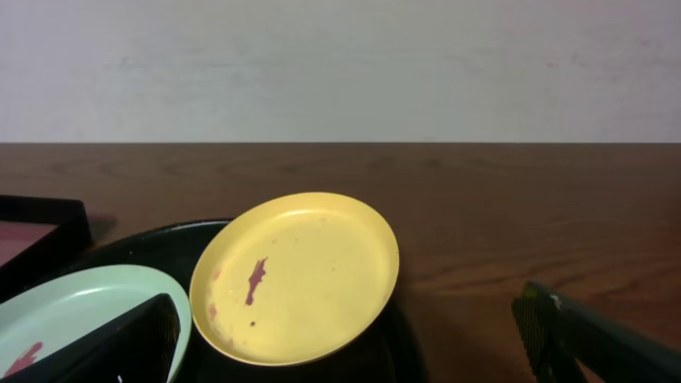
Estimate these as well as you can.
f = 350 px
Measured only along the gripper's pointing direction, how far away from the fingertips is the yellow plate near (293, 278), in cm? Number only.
18.3

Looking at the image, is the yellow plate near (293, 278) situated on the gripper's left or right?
left

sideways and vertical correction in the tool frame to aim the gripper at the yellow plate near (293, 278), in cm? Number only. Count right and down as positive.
-4.2, 13.5

